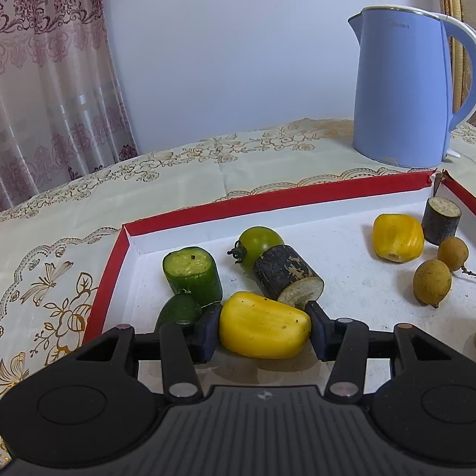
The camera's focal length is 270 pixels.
Left or right: which direction should I push the blue electric kettle to widen its gap from the photo's centre line?
1) left 2) right
2) right

If we keep only the pixel columns to the right of the blue electric kettle's center, is the yellow pepper-like fruit at pixel (x=257, y=326)'s center kept?
1) no 2) yes
1) no

With y measured upward from the image's bottom edge, is the y of the blue electric kettle greater than the y of the yellow pepper-like fruit at pixel (x=257, y=326)?
1) yes 2) no
1) yes

